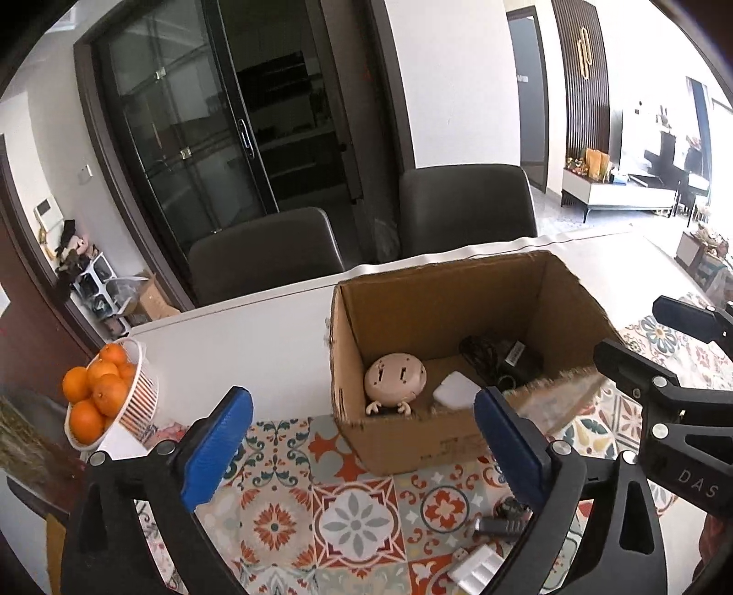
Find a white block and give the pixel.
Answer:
(477, 565)

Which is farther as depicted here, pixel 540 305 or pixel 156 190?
pixel 156 190

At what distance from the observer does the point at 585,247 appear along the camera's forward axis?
482 mm

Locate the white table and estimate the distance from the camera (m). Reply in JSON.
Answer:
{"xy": [257, 348], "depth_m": 0.447}

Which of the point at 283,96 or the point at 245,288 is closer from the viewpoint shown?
the point at 245,288

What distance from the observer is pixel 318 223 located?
0.556 m

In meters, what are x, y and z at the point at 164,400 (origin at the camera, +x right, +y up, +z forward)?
(-0.354, -0.159, 0.390)

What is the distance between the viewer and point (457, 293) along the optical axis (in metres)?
0.284

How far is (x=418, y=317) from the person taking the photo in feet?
1.002

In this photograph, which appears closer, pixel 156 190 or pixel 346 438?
pixel 346 438

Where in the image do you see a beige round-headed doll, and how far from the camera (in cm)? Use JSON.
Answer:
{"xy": [394, 380], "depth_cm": 30.2}

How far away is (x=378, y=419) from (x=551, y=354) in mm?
239

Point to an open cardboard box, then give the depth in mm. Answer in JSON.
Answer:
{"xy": [403, 439], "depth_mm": 188}

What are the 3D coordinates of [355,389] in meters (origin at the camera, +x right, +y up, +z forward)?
(-0.008, -0.075, 0.265)

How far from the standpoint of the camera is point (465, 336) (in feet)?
1.080

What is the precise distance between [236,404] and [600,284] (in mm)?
591

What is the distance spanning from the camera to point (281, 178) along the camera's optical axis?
9.329 feet

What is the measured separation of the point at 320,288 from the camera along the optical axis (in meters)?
0.534

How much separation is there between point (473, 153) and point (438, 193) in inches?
30.66

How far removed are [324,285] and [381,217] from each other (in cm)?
118.4

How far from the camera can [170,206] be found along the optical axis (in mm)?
1228

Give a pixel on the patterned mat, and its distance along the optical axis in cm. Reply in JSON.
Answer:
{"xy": [357, 513], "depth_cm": 24.1}
